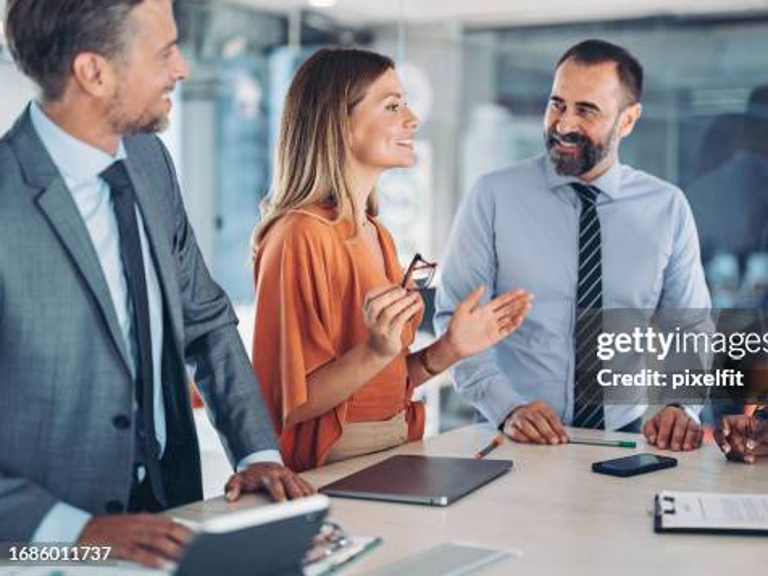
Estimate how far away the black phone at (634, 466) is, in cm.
221.9
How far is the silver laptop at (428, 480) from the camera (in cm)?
205.1
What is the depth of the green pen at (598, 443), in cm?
247.5
